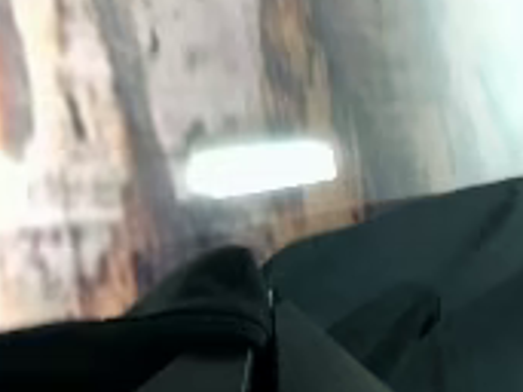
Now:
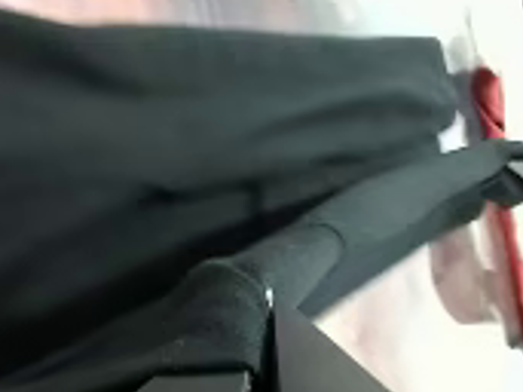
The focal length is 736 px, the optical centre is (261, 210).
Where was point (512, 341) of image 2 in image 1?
out of view
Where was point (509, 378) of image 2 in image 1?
out of view
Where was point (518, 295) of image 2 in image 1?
out of view
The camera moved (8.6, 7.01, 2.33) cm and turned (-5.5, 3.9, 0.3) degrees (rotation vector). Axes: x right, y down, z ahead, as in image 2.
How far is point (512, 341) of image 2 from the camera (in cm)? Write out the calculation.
In image 1: out of view, so can't triangulate
Depth by eye ≈ 88.8 cm
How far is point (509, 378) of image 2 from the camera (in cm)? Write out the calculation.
In image 1: out of view, so can't triangulate
Depth by eye ≈ 86.4 cm
